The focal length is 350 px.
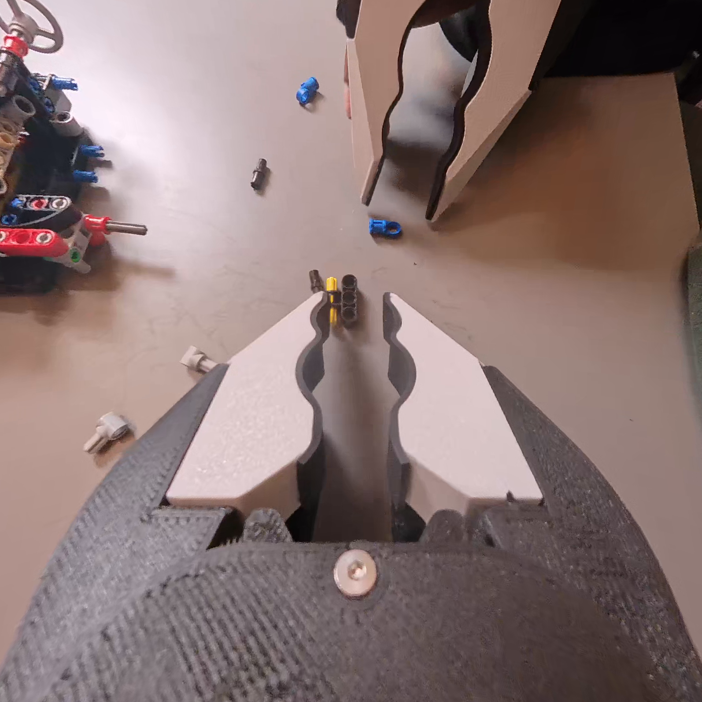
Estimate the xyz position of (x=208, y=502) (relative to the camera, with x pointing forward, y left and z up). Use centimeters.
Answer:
(6.5, 2.5, -2.6)

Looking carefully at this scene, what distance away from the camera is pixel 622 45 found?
0.698 feet

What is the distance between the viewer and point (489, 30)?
0.125m

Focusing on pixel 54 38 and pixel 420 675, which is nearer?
pixel 420 675

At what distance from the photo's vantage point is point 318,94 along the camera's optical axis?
0.654 feet

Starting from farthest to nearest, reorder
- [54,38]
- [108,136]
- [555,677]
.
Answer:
[108,136] → [54,38] → [555,677]

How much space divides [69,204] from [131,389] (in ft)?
0.255

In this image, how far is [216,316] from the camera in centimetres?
16.0

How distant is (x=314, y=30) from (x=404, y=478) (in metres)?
0.270

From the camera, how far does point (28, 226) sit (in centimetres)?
13.7

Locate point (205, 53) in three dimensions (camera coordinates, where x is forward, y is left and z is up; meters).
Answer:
(0.201, 0.085, 0.176)

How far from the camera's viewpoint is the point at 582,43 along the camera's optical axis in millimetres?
209

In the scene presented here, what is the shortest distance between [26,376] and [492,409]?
0.176 metres

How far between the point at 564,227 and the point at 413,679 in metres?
0.211

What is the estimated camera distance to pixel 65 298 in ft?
0.514

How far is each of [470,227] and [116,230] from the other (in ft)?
0.550

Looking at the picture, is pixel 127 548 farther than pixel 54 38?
No

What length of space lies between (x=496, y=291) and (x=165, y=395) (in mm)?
159

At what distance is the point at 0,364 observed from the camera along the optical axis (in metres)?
0.148

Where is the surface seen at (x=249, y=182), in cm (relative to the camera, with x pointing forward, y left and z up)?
(18.0, 5.2, 8.9)

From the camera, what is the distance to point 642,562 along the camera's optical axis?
5.6 cm

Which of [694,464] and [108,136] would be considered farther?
[108,136]

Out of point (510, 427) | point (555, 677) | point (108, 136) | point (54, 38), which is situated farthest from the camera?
point (108, 136)
